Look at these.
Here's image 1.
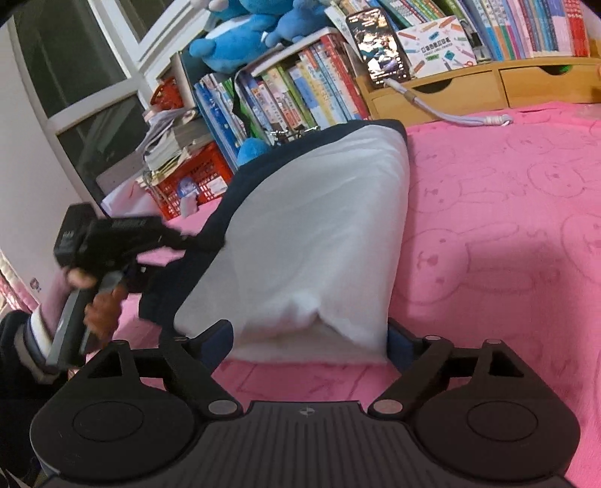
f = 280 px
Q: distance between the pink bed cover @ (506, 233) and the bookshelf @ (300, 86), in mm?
Roughly 510 millimetres.
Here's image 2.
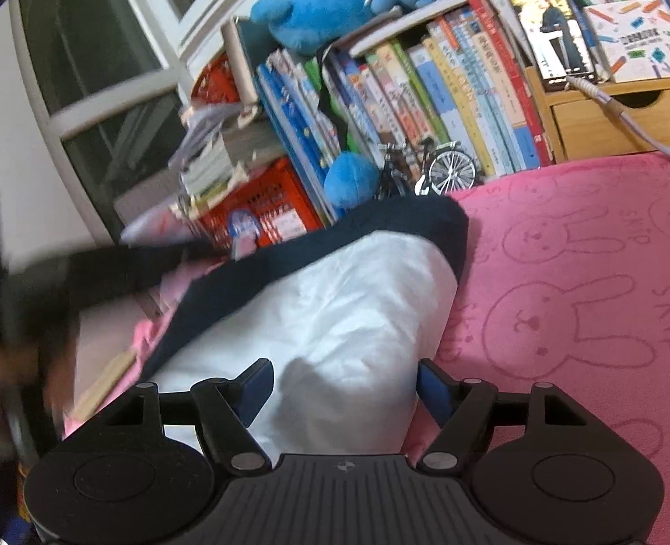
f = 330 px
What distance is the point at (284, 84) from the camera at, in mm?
Roughly 421 millimetres.
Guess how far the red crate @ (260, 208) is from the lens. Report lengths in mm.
Roughly 566 millimetres.
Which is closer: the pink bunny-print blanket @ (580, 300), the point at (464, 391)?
The point at (464, 391).
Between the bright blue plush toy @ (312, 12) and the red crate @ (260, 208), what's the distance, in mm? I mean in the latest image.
Roughly 344 millimetres.
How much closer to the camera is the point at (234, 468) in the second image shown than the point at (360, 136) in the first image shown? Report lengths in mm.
233 millimetres.
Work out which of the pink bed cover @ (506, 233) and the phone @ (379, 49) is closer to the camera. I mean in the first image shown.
The pink bed cover.
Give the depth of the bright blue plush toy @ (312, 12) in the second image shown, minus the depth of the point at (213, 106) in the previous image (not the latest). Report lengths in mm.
-208 millimetres.
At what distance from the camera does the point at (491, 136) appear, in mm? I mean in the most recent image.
Roughly 365 millimetres.
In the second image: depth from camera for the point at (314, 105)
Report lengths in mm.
Roughly 430 millimetres.
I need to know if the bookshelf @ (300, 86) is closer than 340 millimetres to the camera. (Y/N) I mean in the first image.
N.
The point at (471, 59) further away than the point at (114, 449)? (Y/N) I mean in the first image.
Y.
